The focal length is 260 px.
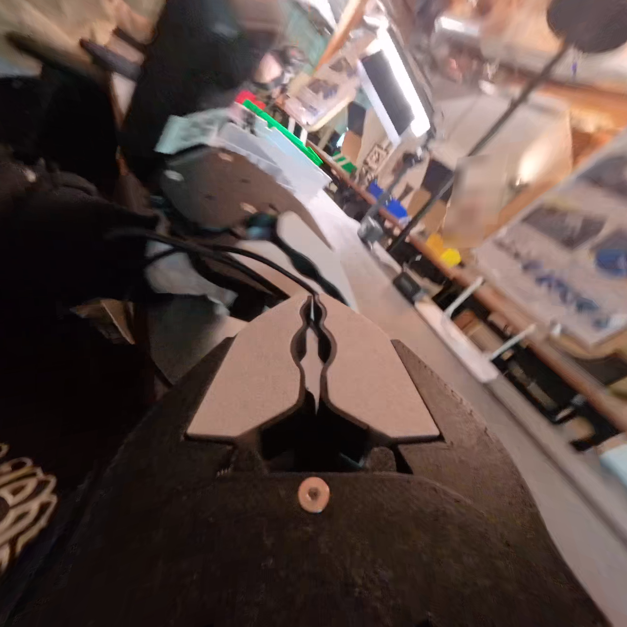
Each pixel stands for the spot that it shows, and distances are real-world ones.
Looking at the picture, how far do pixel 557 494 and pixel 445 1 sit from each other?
20.180 feet

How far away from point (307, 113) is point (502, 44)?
349.1 centimetres

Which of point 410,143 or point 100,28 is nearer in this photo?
point 100,28

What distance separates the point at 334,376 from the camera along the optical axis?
81 mm

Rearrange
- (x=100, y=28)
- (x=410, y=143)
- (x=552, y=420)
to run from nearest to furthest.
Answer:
(x=100, y=28) → (x=410, y=143) → (x=552, y=420)

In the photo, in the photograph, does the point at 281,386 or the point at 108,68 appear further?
the point at 108,68

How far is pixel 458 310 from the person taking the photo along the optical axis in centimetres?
203.8

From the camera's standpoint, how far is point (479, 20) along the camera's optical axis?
10.132 ft

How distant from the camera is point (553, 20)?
1269mm

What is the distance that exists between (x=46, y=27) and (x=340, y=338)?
2.835 ft

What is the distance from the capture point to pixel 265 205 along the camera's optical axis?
168 mm

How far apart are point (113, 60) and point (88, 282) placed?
68.5 centimetres

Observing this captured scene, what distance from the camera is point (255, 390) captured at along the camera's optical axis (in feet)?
0.25

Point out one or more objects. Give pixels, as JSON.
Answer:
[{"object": "thin black cable", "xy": [261, 257]}]

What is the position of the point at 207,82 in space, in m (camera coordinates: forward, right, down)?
(0.106, -0.043, -0.093)

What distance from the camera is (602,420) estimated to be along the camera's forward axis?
1.30 metres

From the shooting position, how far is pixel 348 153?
2811mm

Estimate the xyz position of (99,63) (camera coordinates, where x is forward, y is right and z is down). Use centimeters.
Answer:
(54.7, -44.6, -52.0)
